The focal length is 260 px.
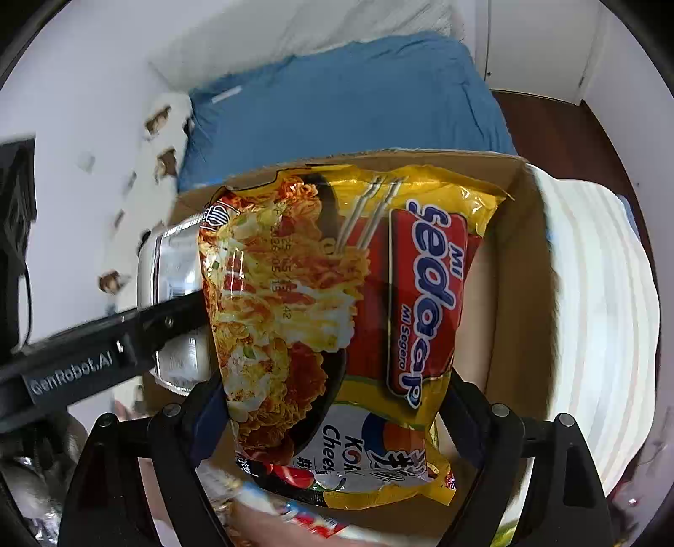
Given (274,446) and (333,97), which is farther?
(333,97)

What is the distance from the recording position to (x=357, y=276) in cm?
7.5

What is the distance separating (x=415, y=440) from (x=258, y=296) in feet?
0.236

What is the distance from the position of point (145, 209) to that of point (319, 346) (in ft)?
3.589

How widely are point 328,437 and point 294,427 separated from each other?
0.012 meters

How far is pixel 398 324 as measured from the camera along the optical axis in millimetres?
74

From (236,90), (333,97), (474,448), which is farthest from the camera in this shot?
(236,90)

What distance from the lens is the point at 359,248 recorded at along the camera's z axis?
0.246 ft

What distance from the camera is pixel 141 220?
2.581 ft

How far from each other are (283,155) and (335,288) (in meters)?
0.825

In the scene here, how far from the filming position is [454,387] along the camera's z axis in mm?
84

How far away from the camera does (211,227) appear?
0.273ft

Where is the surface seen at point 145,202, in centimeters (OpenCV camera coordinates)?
(-77.3, -33.2, 81.0)

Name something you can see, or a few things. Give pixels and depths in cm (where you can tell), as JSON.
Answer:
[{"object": "box", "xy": [518, 269]}, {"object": "yellow Mi Sedaap noodle packet", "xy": [337, 312], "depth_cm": 7.6}]

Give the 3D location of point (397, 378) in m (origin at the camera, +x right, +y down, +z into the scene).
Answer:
(0.019, 0.029, 0.074)

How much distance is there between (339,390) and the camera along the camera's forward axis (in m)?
0.076

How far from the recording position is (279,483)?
0.082 m

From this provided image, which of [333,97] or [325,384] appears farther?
[333,97]
